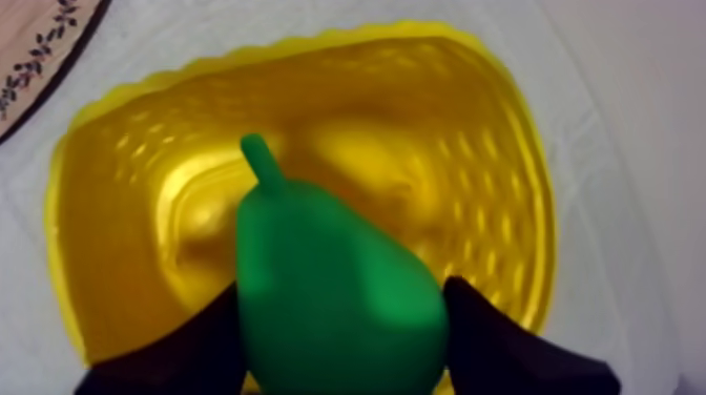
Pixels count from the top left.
farther item, the spot at (408, 111) vs the yellow basket at (505, 147) = the spot at (408, 111)
viewer distance to the spot at (240, 189) = 22.9 centimeters
the spot at (40, 129) range from camera = 18.9 centimeters
the spot at (40, 129) to the yellow basket at (505, 147) straight line = 26.6 centimeters
the spot at (617, 294)/the spot at (87, 98) farther from lens = the spot at (617, 294)
camera-to-spot at (466, 202) distance = 23.4 centimeters
Euclidean distance the spot at (408, 111) to the spot at (240, 189) = 10.7 centimeters
the spot at (198, 37) camera depth = 21.5 centimeters
